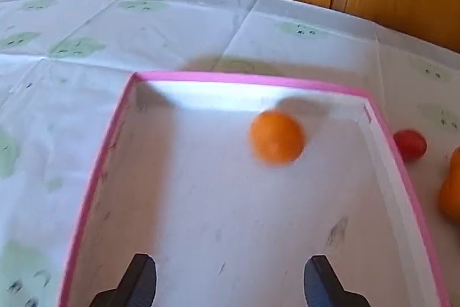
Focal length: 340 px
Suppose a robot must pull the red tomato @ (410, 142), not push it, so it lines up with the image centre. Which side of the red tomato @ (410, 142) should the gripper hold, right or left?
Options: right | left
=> left
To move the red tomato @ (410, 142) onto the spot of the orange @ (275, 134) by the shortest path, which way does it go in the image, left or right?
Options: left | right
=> left
